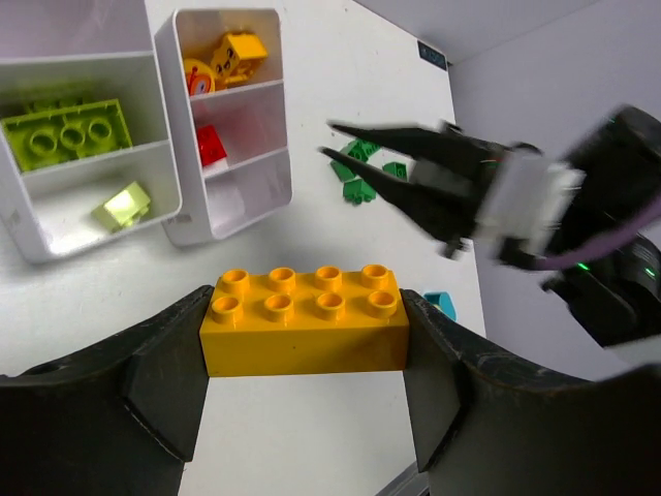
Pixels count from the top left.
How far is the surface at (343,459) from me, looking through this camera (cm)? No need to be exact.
About 49 centimetres from the camera.

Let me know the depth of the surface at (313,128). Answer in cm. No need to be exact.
It's about 52 centimetres away.

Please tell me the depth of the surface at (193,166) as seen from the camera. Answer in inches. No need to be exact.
It's about 11 inches away.

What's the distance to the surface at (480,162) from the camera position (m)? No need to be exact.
Around 0.25 metres.

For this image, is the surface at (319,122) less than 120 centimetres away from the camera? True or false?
True.

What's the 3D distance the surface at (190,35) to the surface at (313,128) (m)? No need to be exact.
Best guess: 0.25 metres.

